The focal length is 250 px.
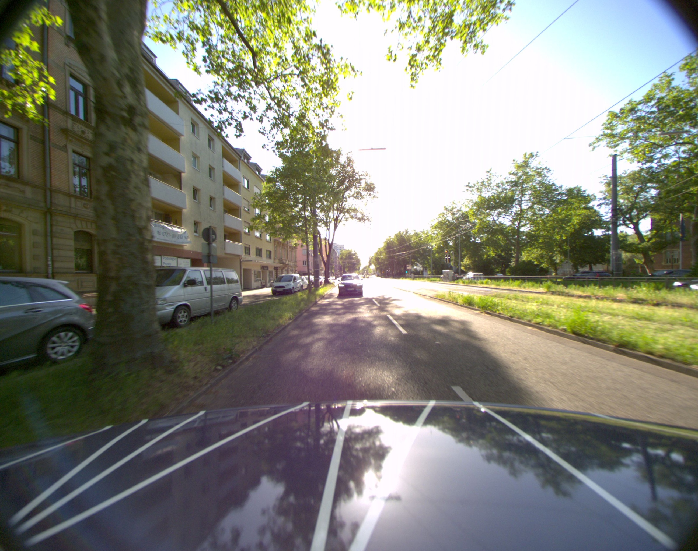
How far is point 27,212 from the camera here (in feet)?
32.4

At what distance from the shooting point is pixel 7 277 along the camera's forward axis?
930 cm

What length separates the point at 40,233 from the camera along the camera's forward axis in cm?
1035

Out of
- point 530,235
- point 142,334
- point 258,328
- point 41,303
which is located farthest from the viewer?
point 530,235

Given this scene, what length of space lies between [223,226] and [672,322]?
1124 inches

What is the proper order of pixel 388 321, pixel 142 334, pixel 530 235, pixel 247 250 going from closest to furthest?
pixel 142 334, pixel 388 321, pixel 247 250, pixel 530 235

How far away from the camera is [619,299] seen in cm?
1078

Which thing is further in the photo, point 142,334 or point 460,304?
point 460,304

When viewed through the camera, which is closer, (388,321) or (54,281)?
(388,321)

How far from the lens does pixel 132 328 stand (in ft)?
9.95

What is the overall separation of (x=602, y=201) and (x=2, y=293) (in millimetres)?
68474

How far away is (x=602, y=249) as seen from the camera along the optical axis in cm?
4635

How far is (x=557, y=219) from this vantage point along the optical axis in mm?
34044

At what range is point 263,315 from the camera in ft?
27.8

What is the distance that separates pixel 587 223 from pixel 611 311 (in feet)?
147

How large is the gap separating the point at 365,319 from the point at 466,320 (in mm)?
3477

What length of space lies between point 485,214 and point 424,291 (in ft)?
88.2

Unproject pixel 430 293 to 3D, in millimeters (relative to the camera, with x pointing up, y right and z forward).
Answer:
(-1115, 5690, 17422)

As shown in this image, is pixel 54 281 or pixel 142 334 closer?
pixel 142 334

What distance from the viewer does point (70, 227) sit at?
11251 mm

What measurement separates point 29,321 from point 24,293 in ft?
1.72

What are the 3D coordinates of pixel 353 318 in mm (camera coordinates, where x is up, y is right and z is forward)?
(-1549, 143, 9485)

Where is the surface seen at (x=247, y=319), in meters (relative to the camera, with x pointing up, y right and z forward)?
(-1.39, -3.45, 8.18)
